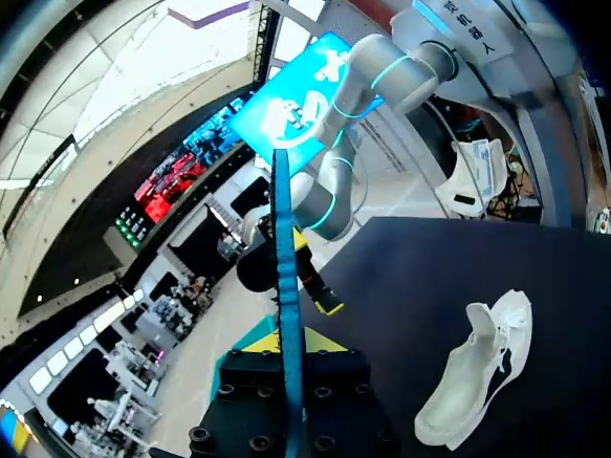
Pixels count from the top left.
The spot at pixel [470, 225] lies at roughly 0.52 m from the camera.
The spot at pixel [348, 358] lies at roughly 0.08 m from the camera.
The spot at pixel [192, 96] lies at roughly 4.34 m from the camera.
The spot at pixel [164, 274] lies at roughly 6.10 m from the camera.
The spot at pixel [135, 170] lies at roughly 4.76 m from the camera.
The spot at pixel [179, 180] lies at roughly 5.90 m from the camera.
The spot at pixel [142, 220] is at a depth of 5.71 m.
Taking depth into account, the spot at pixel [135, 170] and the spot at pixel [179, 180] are 1.49 m apart.
